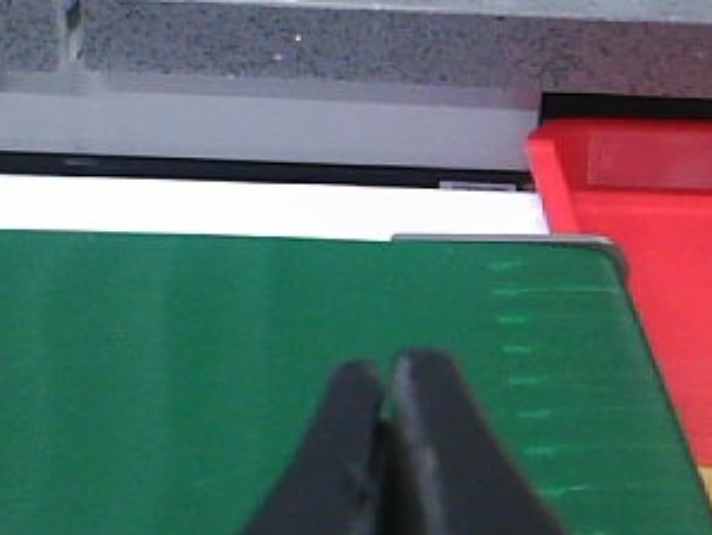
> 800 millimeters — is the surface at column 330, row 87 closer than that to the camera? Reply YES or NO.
YES.
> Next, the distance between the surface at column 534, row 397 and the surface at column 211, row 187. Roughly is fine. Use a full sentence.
The actual distance between the surface at column 534, row 397 and the surface at column 211, row 187 is close to 280 millimeters.
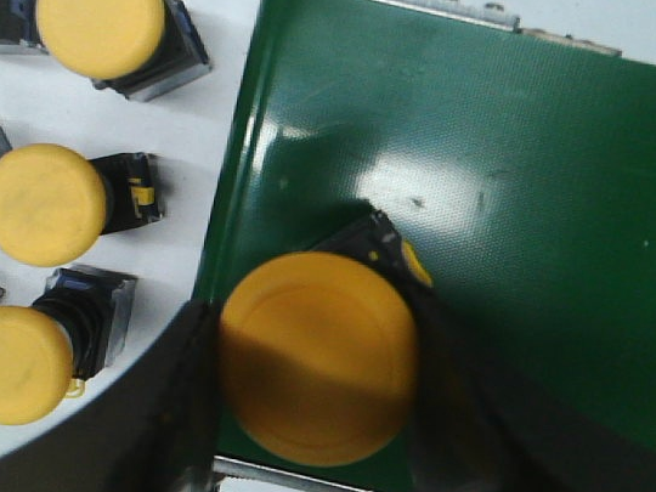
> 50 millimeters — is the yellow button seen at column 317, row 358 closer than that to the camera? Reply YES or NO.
NO.
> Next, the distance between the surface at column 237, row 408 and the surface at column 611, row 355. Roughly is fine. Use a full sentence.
The actual distance between the surface at column 237, row 408 and the surface at column 611, row 355 is close to 128 millimeters.
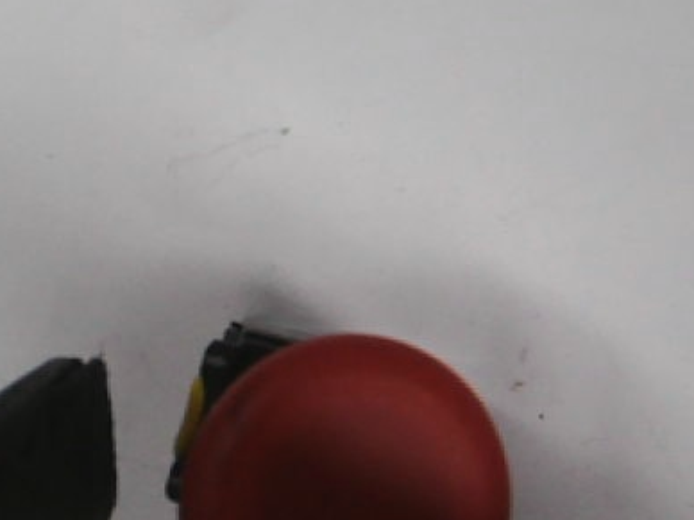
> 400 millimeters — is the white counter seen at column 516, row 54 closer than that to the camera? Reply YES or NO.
YES.
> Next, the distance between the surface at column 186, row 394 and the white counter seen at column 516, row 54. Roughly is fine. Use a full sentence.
The actual distance between the surface at column 186, row 394 and the white counter seen at column 516, row 54 is close to 99 millimeters.
